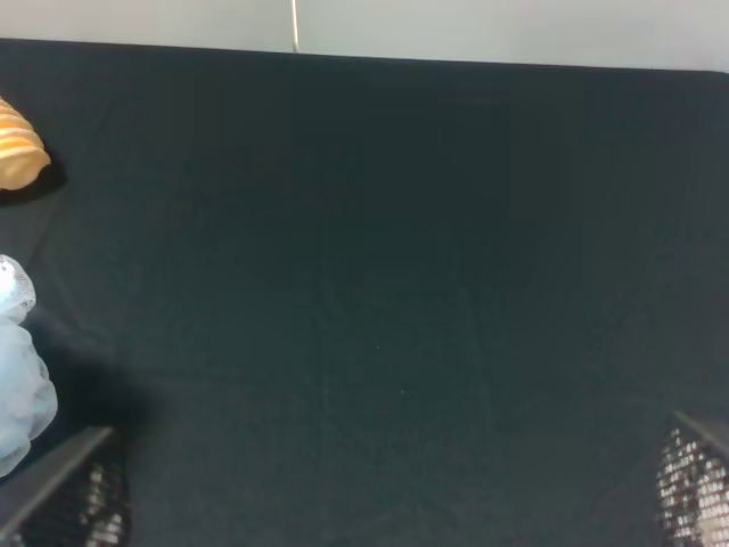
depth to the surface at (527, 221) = 50.6 cm
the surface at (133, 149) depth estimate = 52.7 cm
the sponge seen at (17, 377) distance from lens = 34.2 cm
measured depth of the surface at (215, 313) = 43.6 cm
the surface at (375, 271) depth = 46.6 cm
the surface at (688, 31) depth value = 61.3 cm
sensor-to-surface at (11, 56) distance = 59.2 cm
